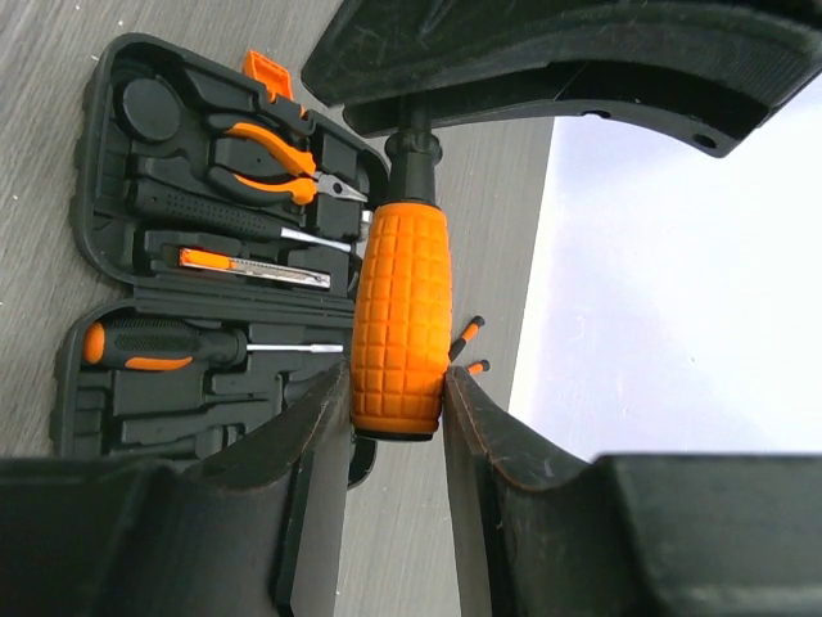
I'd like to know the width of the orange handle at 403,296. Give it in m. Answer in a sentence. It's about 0.026 m across.
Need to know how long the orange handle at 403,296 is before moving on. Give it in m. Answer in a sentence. I'd say 0.063 m.
